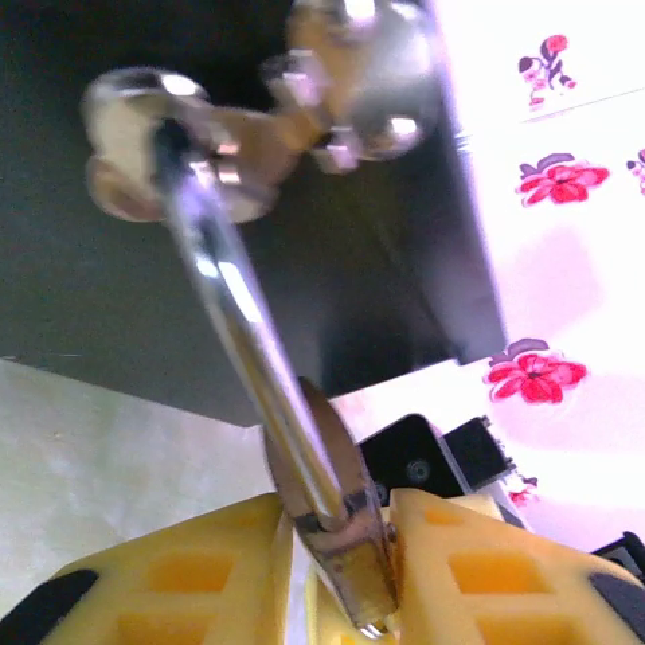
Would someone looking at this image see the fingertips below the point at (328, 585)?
no
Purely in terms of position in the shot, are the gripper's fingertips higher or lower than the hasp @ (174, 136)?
lower
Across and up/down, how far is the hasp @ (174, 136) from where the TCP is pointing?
left: 17 mm, up: 63 mm
